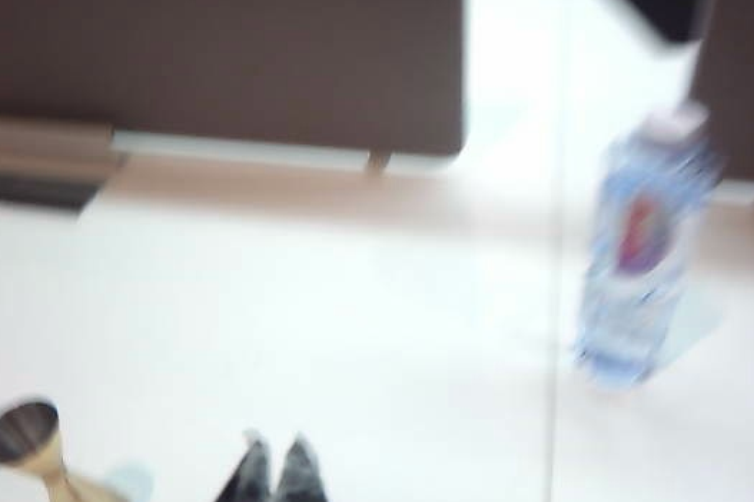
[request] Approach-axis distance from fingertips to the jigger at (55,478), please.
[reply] 18.7 centimeters.
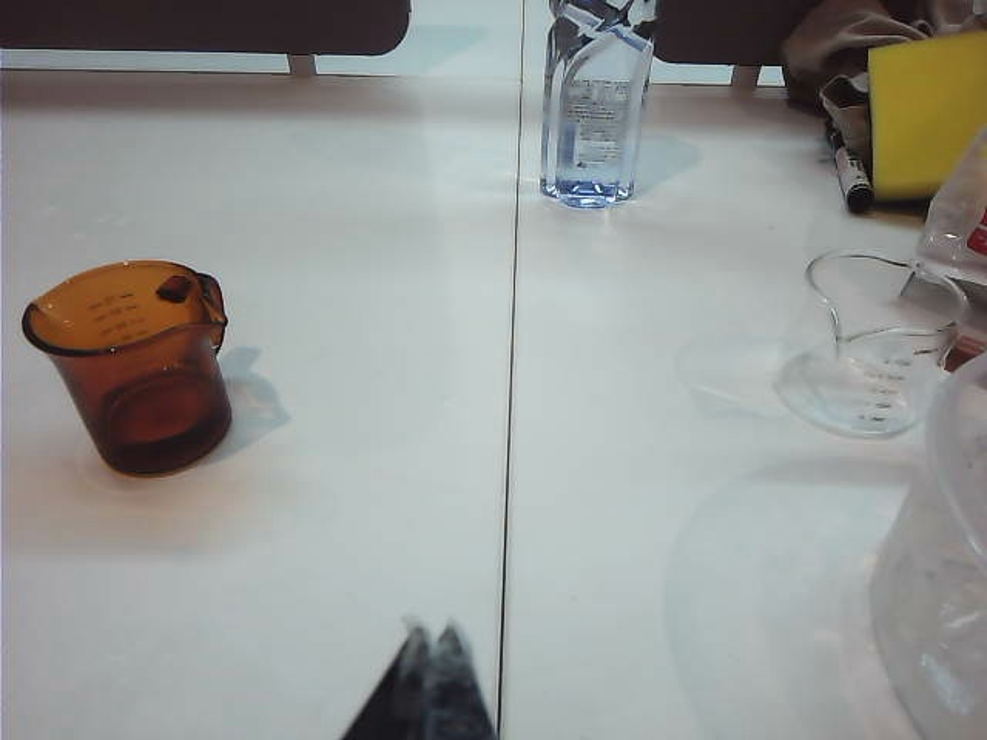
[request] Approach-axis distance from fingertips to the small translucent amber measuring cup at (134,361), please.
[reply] 13.5 centimeters.
